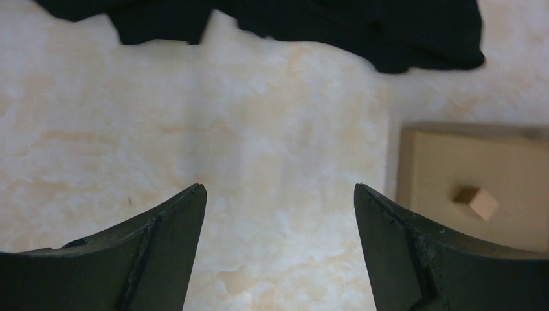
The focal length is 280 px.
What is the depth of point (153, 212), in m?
0.104
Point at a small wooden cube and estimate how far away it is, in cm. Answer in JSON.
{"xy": [473, 197], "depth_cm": 29.0}
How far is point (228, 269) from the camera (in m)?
0.285
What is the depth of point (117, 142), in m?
0.281
